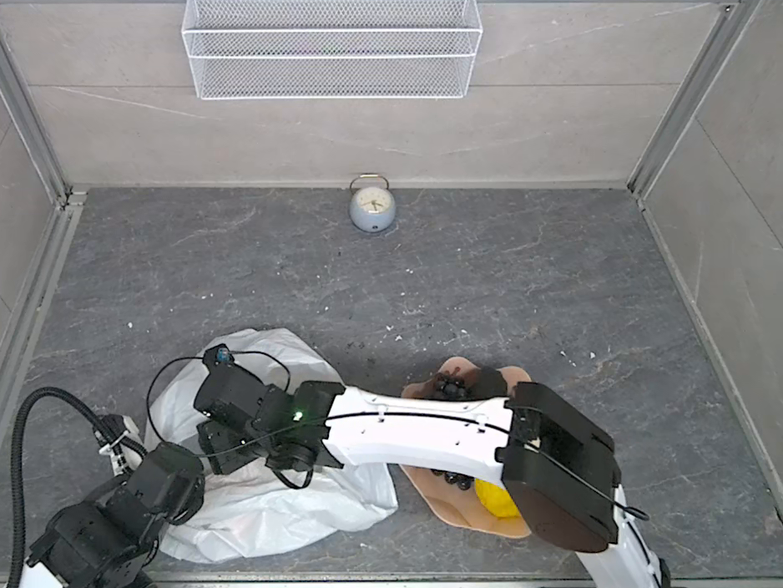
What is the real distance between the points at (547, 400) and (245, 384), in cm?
30.2
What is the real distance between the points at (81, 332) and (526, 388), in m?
0.768
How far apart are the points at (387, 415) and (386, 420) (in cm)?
0.5
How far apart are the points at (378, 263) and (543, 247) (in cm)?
31.6
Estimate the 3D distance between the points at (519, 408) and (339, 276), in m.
0.598
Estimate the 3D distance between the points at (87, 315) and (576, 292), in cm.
85.1
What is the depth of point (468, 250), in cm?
113.3
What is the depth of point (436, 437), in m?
0.528
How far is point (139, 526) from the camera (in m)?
0.604
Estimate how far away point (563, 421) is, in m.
0.511
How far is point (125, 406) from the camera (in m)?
0.937
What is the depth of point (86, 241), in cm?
114.9
